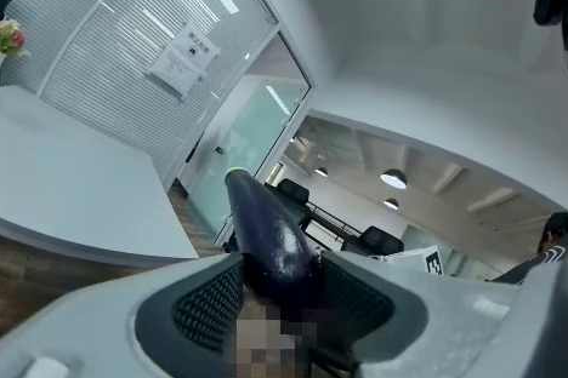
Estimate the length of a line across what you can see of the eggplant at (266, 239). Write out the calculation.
True size ≈ 4.0 cm
Edge pixels: (238, 247), (302, 230)
Apparent size = √((302 - 238)² + (247 - 230)²) = 66 px
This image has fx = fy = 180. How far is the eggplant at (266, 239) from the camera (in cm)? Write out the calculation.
Depth = focal length × true size / apparent size = 180 × 4.0 / 66 = 10.9 cm
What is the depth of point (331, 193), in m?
6.761
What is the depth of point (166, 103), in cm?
119.2
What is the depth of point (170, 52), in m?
1.054
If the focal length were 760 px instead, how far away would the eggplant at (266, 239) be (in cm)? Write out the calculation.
Depth = focal length × true size / apparent size = 760 × 4.0 / 66 = 46.1 cm
